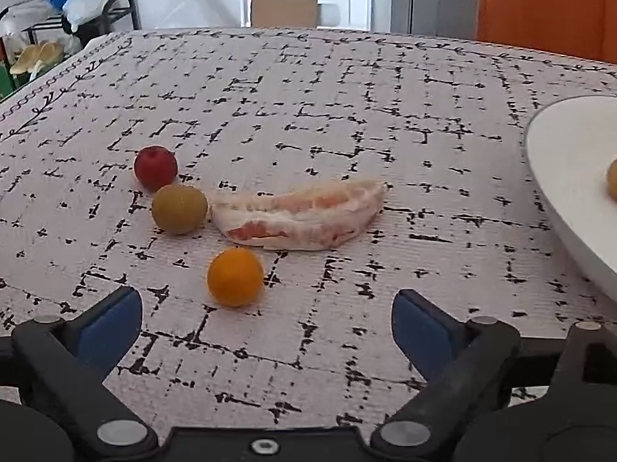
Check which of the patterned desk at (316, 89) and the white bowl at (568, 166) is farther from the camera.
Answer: patterned desk
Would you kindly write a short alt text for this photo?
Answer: A gripper reaches toward small round fruit-like items and a pale, elongated piece on a patterned table.
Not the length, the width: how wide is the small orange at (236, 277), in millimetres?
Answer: 24
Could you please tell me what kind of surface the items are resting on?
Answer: A light tabletop with dark, broken-line markings
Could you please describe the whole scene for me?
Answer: Three small round items, coloured dark red, olive-brown and orange, sit on a patterned table near a pale, elongated piece with pinkish patches. Part of a white dish holding another round item is visible on the right. Two gripper fingers with dark blue pads reach in from the bottom, and some household clutter is visible in the background.
